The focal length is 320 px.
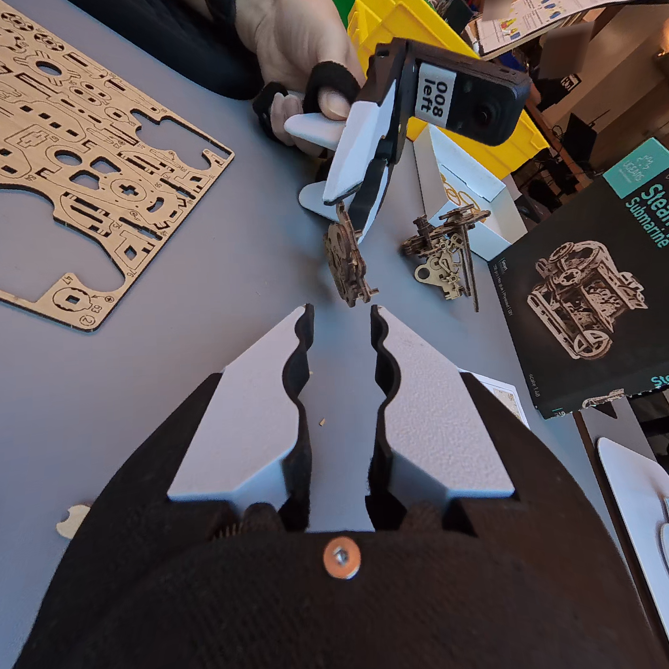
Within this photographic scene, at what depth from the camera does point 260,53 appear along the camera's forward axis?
24.8cm

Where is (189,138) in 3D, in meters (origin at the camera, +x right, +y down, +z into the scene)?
(-0.095, -0.130, 0.217)

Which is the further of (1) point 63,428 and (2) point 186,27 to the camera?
(2) point 186,27

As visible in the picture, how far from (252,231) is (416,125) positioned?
0.358m

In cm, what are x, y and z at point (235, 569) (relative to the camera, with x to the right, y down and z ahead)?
(-1.5, 3.6, 4.9)

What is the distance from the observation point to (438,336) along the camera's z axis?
10.15 inches

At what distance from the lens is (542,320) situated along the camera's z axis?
301mm

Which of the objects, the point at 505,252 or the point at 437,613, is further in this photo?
the point at 505,252

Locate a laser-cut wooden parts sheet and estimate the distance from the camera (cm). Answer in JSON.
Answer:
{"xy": [70, 162], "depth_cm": 16.5}

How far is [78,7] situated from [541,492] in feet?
1.198

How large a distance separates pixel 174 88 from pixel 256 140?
6.2 centimetres

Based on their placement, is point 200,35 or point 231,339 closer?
point 231,339

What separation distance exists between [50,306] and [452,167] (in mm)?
512

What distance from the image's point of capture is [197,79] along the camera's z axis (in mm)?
249

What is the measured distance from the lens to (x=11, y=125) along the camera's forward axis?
0.509 ft

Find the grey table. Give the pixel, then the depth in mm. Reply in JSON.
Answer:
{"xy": [214, 346], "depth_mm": 155}

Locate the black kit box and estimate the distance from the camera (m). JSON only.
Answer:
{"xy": [624, 285], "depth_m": 0.246}

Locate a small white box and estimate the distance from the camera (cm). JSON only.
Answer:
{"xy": [460, 178], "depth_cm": 48.8}

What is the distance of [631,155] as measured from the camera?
0.893ft

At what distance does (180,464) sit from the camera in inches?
2.76

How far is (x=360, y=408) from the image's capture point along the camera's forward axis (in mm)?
182
